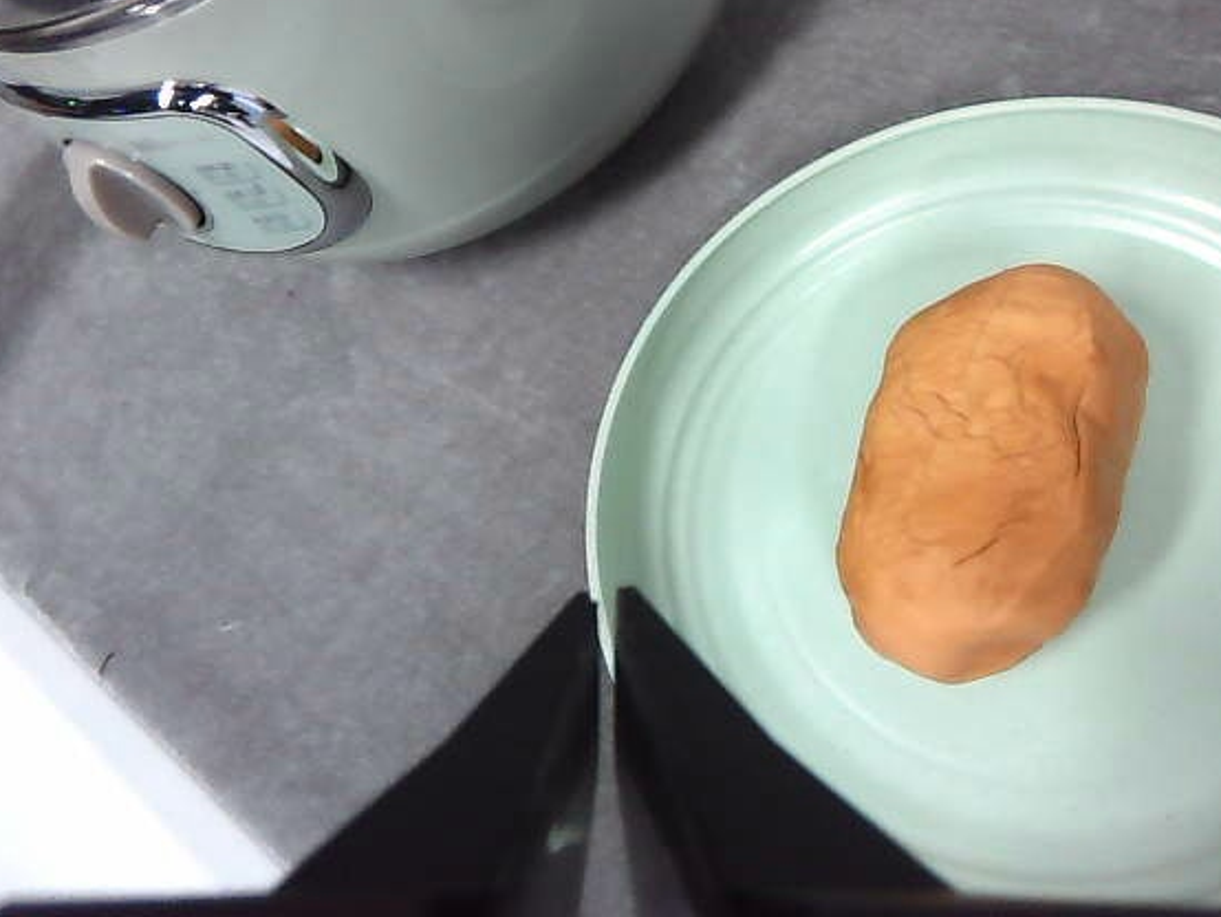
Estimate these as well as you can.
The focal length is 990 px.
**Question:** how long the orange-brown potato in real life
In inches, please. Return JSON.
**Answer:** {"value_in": 3.5}

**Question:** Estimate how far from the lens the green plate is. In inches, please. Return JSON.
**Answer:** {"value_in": 8.4}

